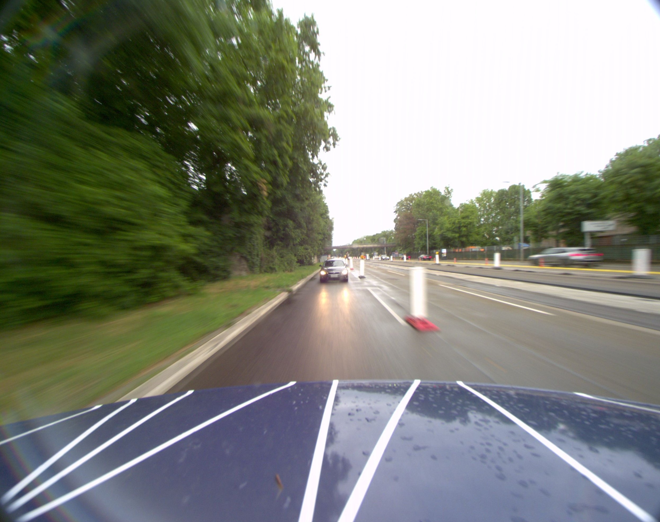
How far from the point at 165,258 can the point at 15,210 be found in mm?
2579

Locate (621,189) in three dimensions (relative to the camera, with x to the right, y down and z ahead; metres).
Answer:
(25.64, -6.27, 20.48)

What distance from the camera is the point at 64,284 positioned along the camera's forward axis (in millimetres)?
5091

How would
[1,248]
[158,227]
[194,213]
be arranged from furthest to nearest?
[194,213], [158,227], [1,248]

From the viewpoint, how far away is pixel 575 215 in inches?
970

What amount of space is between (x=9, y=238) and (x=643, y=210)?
3624cm

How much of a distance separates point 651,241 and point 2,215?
36396 mm

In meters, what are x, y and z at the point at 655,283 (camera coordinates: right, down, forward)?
(11.16, 0.78, 7.97)

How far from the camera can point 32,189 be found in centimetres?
483

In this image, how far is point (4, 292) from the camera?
14.4 ft

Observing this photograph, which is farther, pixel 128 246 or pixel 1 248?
pixel 128 246

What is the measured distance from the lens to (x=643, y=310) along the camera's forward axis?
562 centimetres

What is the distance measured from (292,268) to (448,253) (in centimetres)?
4762

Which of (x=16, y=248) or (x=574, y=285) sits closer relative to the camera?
(x=16, y=248)

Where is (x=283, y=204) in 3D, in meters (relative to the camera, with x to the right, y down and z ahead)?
(-4.34, -5.23, 22.51)

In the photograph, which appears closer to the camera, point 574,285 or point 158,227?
point 158,227

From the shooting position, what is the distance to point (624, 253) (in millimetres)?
21560

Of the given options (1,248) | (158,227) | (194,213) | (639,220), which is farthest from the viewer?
(639,220)

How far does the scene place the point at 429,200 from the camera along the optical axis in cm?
6560

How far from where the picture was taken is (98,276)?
5.33 m

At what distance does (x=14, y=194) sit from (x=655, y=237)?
37.7m

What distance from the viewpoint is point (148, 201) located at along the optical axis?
247 inches

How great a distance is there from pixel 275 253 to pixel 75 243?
14606 millimetres
